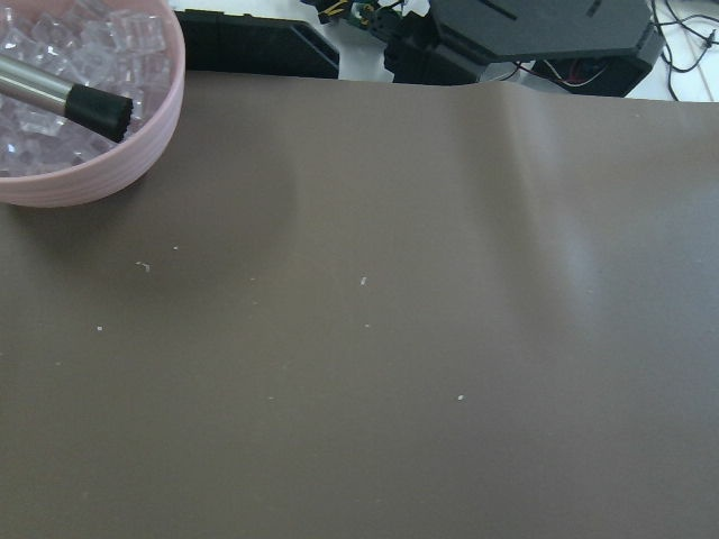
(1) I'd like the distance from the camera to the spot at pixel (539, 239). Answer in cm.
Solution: Somewhere near 45.1 cm.
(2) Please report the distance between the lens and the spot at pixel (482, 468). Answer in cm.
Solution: It's about 37.0 cm away.
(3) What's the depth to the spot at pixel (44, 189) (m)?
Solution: Roughly 0.322 m.
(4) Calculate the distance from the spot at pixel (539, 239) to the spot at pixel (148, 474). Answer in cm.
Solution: I get 35.1 cm.
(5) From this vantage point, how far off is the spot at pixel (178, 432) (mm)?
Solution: Maybe 353 mm.
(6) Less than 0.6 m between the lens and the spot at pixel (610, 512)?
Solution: yes
